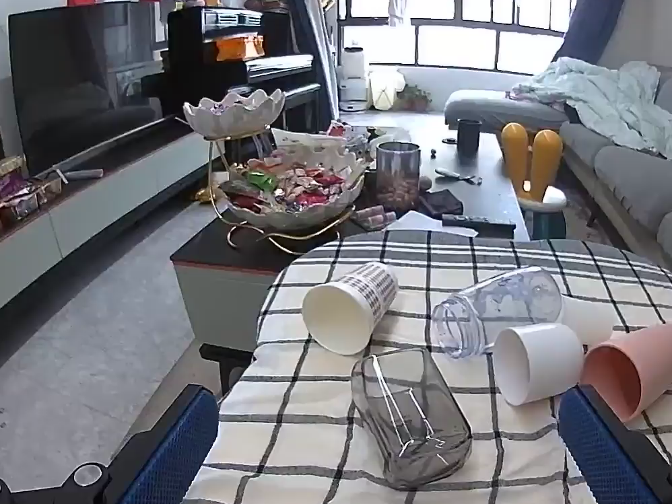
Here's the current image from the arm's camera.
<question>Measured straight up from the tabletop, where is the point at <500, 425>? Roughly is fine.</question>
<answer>0 cm</answer>
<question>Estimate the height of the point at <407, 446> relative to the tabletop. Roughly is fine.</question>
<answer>4 cm</answer>
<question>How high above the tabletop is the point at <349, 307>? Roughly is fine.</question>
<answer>5 cm</answer>
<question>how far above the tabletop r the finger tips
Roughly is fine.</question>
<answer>18 cm</answer>
